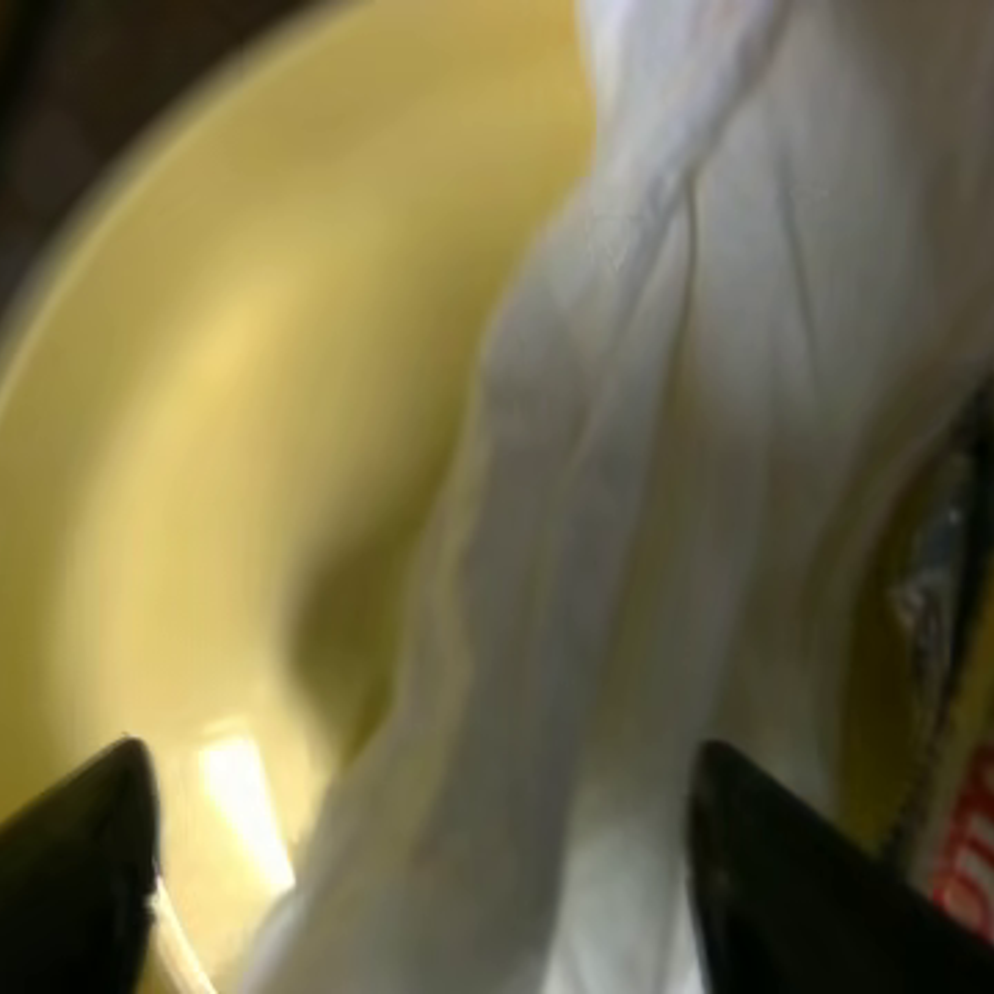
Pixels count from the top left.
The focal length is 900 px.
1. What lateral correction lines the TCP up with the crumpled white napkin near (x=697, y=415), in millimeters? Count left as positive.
-30
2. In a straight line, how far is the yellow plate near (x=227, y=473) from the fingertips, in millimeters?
53
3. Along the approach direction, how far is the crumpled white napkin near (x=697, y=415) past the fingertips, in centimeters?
1.7
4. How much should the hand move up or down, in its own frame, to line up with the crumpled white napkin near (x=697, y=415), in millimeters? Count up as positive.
40
